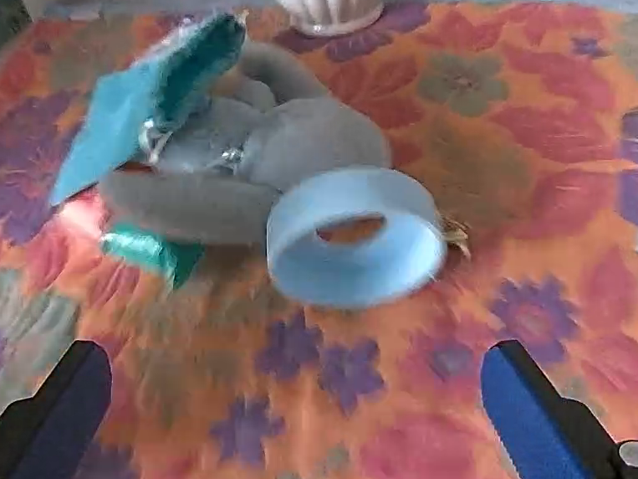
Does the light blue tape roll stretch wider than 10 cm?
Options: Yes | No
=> No
